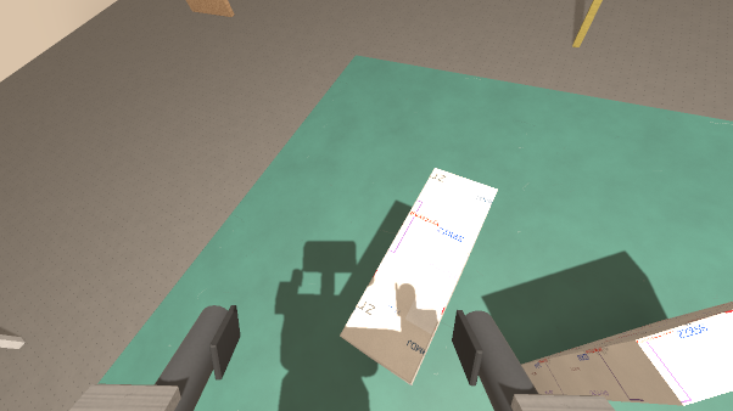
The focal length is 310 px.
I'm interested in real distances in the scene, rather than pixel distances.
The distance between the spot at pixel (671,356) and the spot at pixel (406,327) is 13.1 cm.
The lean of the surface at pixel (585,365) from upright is 0 deg.
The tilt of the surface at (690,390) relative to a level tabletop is 0 deg.
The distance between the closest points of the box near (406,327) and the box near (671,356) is 8.9 cm.
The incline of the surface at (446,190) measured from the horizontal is 0 deg.
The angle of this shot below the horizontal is 59 deg.
